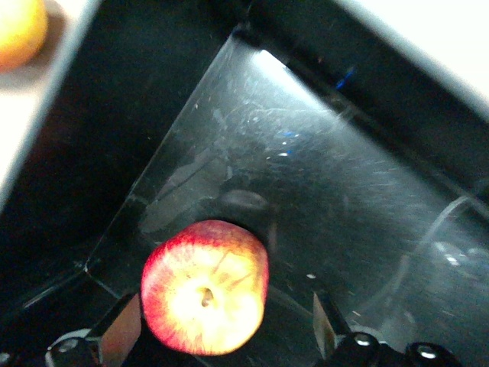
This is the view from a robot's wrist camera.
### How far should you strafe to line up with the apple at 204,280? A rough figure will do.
0.01 meters left

